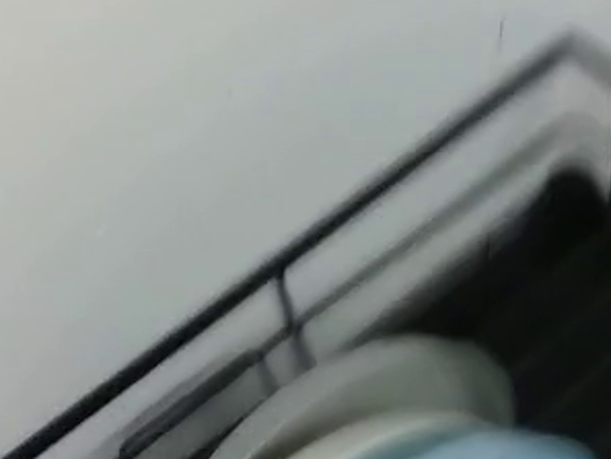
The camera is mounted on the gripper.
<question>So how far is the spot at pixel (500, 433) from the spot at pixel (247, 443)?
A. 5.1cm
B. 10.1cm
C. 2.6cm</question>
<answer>B</answer>
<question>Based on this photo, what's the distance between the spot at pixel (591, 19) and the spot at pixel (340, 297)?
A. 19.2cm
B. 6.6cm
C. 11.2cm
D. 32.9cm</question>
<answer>A</answer>
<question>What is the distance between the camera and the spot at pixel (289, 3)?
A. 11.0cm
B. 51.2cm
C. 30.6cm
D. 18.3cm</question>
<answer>B</answer>
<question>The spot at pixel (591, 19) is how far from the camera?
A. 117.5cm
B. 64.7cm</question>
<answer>B</answer>
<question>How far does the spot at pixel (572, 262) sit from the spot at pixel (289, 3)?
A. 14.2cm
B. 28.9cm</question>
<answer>B</answer>
